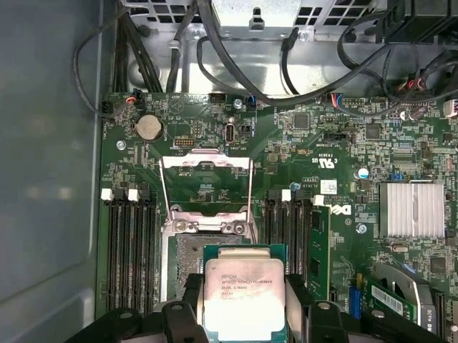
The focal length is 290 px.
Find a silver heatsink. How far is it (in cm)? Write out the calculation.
Pixel: (411, 206)
Edge pixels: (412, 183), (412, 236)
Size in pixels = 236 − 183 = 53 px
True size ≈ 4.1 cm
Depth = focal length × true size / size in pixels = 290 × 4.1 / 53 = 22.4 cm
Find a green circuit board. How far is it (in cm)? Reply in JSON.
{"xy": [308, 149], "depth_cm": 22.9}
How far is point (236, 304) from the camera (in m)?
0.150
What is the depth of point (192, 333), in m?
0.090
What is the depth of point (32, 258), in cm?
15.7
